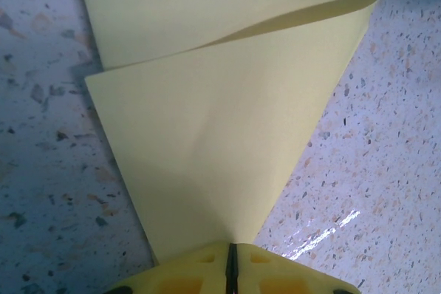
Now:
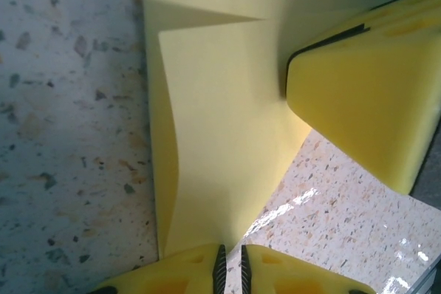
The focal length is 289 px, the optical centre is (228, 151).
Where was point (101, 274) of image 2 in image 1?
out of view
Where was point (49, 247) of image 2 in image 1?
[24, 282]
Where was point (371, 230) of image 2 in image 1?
[390, 246]
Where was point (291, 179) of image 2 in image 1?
[281, 199]
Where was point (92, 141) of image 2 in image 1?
[58, 179]
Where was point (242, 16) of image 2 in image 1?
[202, 45]
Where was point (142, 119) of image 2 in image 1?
[107, 154]
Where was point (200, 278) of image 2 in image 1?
on the gripper
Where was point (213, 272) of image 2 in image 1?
on the gripper
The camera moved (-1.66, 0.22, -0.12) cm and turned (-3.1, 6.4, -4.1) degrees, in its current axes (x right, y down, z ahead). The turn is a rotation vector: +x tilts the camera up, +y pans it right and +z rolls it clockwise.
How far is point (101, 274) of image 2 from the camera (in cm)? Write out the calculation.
Same point in image 1: out of view, so can't triangulate
Depth ≈ 7.1 cm
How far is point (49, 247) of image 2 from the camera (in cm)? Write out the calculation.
Same point in image 1: (24, 282)
Lens distortion: small
Corrected for the turn = (24, 282) rotated by (3.1, -6.4, 4.1) degrees = (-32, 258)
Shift in x = -32 − 49 = -81 px
Pixels from centre = -32 − 228 = -260 px
Depth = (focal length × move right − pixels from centre × move ahead) / shift = (289 × (-1.66) − (-260) × (-0.12)) / (-81) = (-479.74 − 31.2) / (-81) = -510.94 / (-81) = 6.3 cm
